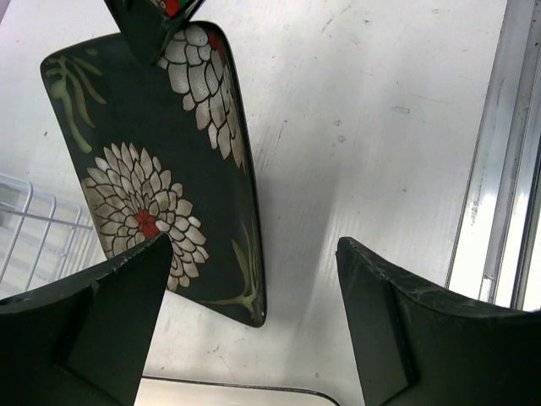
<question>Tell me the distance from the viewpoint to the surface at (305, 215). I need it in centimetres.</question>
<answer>About 27.9 cm.</answer>
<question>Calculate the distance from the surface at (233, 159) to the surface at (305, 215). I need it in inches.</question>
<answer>Best guess: 3.9 in.</answer>
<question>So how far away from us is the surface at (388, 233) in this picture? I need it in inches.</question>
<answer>Maybe 9.9 in.</answer>
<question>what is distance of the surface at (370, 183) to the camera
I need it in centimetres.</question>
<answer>Estimated at 26.6 cm.</answer>
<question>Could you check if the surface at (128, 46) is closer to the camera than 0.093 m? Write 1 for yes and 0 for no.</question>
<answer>0</answer>
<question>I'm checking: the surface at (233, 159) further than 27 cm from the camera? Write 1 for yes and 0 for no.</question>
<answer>0</answer>
